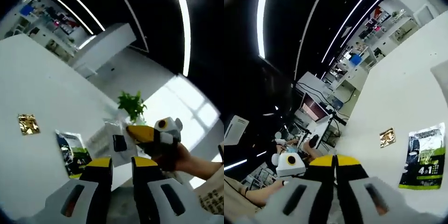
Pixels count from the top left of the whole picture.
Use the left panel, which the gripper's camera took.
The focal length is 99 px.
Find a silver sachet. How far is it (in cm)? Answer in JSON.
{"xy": [117, 144], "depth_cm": 12.4}
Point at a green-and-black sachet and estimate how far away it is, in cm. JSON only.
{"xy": [72, 154], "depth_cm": 26.3}
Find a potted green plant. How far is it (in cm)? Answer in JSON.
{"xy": [131, 103], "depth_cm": 107.7}
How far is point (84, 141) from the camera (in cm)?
36.4
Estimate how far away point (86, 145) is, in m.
0.354
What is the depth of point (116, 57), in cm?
321.4
